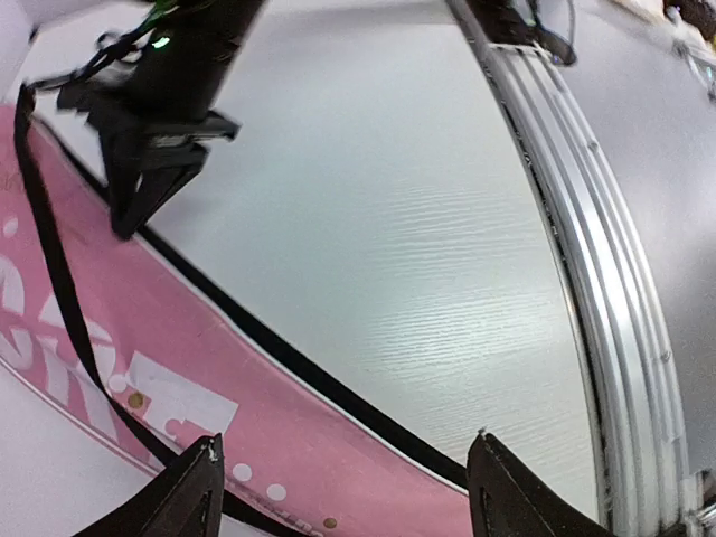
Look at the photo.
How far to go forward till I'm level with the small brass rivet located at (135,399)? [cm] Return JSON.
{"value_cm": 12.0}
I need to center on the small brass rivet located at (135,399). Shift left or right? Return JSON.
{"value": "left"}
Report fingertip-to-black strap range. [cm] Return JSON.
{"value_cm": 20.6}
